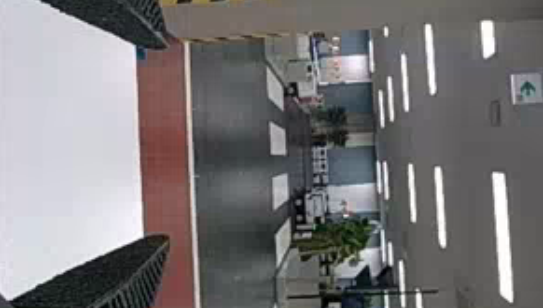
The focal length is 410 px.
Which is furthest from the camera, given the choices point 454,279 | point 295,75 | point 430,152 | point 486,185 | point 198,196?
point 295,75

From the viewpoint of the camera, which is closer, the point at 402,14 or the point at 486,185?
the point at 402,14

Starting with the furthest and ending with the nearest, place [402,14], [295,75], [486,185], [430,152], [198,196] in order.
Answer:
[295,75], [430,152], [486,185], [198,196], [402,14]

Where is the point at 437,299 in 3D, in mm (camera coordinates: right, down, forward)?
(2794, 2460, 6590)

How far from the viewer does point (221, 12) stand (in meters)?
2.461

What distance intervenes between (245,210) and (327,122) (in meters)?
6.581

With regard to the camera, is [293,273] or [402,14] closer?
[402,14]

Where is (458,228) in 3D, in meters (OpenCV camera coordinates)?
(2.555, 1.029, 5.309)

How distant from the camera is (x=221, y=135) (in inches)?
157.29

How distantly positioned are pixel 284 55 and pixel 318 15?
499.8 centimetres

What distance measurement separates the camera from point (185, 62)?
3145 mm

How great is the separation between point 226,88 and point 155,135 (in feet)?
5.959

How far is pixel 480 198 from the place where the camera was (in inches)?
171.15

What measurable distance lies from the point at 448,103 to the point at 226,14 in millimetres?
4032

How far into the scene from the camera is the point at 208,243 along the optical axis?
3.455m

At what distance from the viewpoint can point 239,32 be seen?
283.3 centimetres

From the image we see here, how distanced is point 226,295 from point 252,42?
11.562ft

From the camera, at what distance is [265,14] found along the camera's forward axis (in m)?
2.492

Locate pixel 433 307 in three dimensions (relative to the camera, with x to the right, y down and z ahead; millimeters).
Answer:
(2862, 2709, 6917)

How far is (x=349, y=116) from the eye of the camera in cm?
1084.4

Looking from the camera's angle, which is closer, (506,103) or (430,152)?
(506,103)

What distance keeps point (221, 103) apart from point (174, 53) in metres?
1.150

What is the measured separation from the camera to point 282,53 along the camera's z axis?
738.5 centimetres
